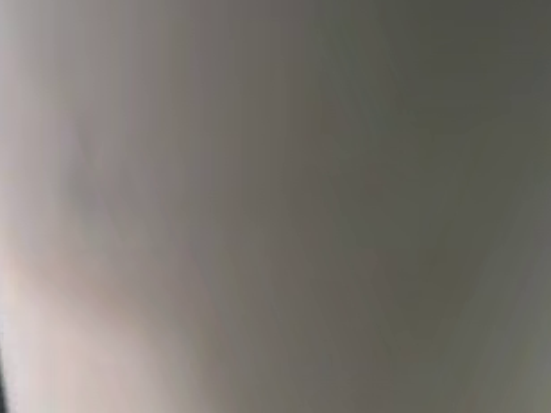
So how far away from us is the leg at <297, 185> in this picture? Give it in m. Looks like 0.049 m.
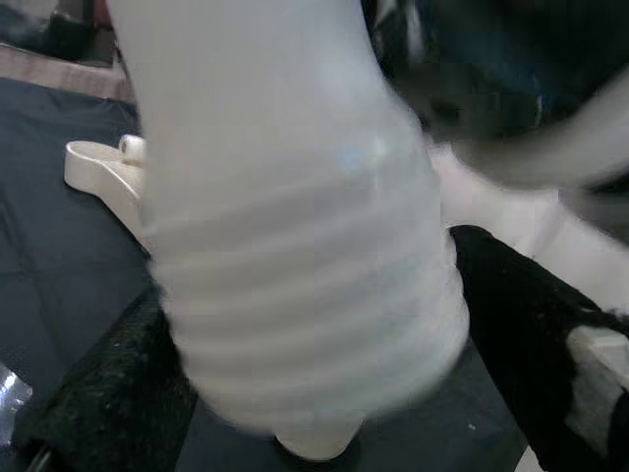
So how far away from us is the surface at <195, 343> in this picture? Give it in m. Looks like 0.066 m.
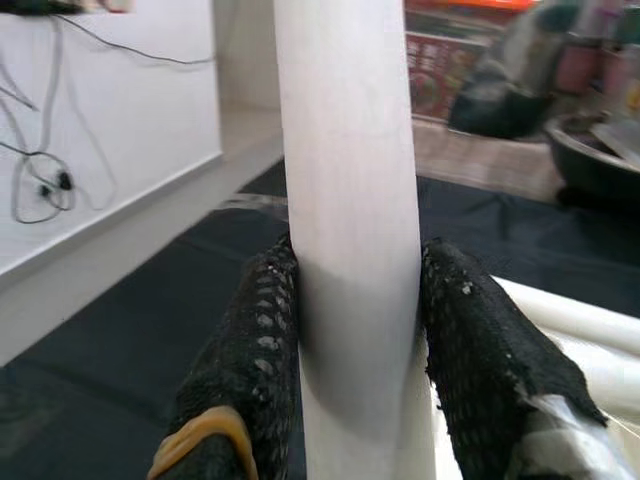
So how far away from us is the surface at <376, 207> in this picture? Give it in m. Looks like 0.082 m.
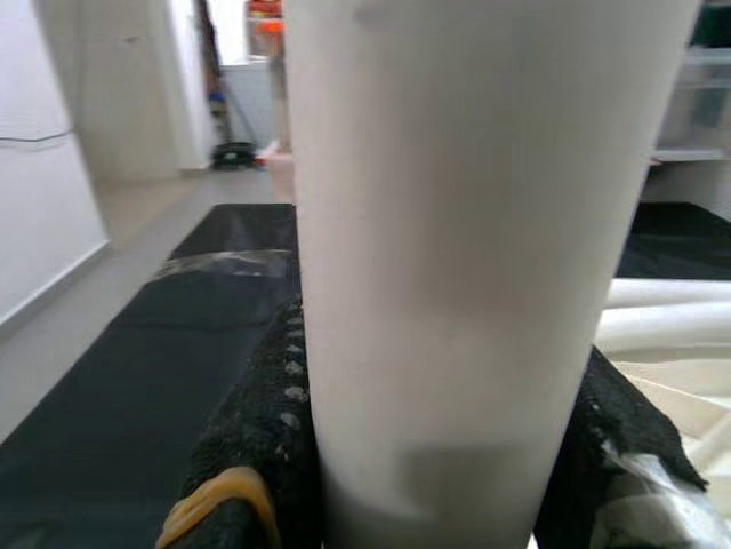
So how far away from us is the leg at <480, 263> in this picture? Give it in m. Looks like 0.052 m.
